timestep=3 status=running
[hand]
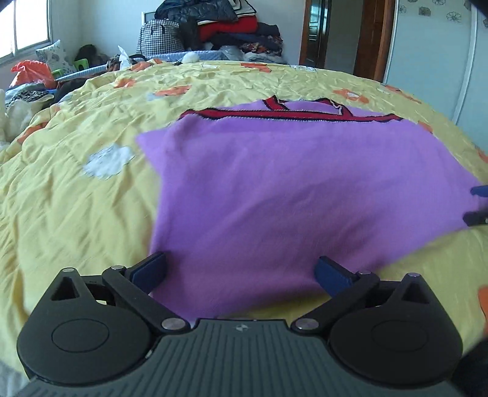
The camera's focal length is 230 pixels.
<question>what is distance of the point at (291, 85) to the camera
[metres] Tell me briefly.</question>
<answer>0.480 m from the camera.</answer>
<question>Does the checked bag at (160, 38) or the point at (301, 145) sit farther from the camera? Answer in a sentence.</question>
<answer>The checked bag at (160, 38) is the farther one.</answer>
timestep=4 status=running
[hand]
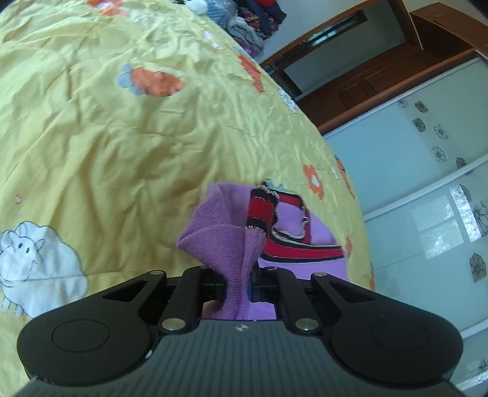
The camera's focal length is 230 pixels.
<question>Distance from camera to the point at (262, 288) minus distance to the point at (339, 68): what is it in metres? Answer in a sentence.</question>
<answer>I'd say -3.104 m.</answer>
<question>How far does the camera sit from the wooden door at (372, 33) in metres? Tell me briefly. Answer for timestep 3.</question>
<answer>Estimated at 1.653 m.</answer>
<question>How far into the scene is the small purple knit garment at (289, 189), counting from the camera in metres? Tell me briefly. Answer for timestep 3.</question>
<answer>Estimated at 0.184 m.</answer>
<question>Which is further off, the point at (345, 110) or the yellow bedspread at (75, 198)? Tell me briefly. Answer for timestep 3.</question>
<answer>The point at (345, 110).</answer>
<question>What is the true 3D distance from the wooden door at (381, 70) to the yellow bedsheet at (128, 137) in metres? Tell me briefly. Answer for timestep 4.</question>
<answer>Approximately 2.783 m.</answer>
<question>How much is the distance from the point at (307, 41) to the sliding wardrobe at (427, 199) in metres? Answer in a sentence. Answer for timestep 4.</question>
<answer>That's roughly 3.718 m.</answer>
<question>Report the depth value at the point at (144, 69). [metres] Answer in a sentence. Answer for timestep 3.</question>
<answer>It's about 0.603 m away.</answer>
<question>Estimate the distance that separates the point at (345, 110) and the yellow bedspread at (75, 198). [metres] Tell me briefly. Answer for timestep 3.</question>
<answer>About 0.437 m.</answer>
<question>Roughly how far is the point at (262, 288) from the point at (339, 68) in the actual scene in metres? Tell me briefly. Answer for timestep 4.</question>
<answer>Around 4.289 m.</answer>
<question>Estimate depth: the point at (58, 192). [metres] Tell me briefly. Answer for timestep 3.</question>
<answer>0.183 m.</answer>
